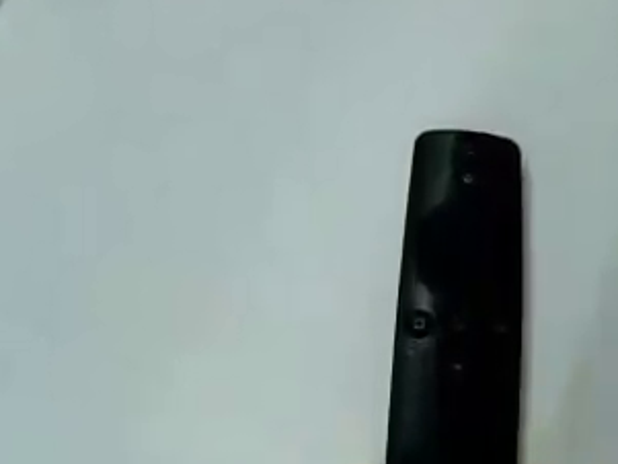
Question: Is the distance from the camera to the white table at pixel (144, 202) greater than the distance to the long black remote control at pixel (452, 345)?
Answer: Yes.

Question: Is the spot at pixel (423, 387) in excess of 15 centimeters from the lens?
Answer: No.

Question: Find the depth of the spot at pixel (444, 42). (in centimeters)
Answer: Depth: 17.1 centimeters.

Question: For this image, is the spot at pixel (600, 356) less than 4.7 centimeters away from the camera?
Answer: No.

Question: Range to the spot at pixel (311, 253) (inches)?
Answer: Depth: 5.9 inches.

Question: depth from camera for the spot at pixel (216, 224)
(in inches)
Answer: Roughly 6.6 inches.

